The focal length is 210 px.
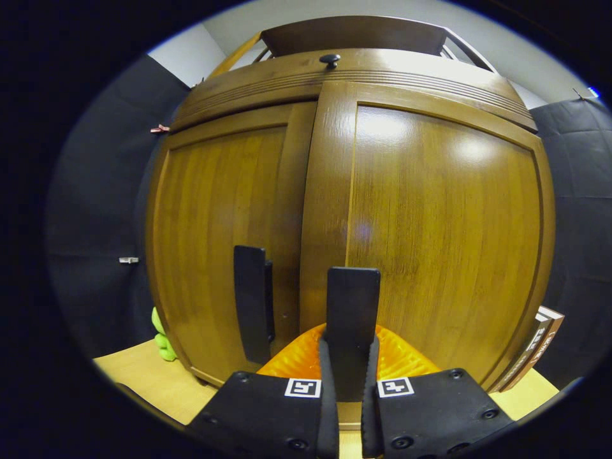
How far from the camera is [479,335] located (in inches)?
4.85

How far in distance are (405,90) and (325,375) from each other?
0.243 meters

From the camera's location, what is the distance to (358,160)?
0.489ft

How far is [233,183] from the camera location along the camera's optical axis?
21.0 centimetres

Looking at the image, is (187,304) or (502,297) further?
(187,304)

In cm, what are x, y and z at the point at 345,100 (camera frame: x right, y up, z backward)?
(2.8, 13.0, -14.6)

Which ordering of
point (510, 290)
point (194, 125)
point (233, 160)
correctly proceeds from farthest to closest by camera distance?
1. point (194, 125)
2. point (233, 160)
3. point (510, 290)

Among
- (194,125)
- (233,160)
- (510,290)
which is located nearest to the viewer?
(510,290)

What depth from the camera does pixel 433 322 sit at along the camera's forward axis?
13.6 centimetres

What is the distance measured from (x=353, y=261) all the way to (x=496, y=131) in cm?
20.8

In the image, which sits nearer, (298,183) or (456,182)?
(456,182)

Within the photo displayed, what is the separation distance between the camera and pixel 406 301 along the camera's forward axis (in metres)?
0.143

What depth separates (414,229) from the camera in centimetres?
14.1

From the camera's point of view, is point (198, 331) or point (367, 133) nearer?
point (367, 133)

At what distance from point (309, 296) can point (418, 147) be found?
16.4 cm

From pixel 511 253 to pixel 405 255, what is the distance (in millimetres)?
114

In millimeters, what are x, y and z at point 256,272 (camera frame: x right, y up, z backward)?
(-42, -40, -164)

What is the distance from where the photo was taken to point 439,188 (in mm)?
135

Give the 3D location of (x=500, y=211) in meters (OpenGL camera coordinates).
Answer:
(0.170, 0.020, -0.120)

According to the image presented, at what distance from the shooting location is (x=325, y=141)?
0.150 metres

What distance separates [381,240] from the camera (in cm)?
14.7

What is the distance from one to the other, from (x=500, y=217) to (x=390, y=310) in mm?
139

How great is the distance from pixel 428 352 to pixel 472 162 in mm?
208
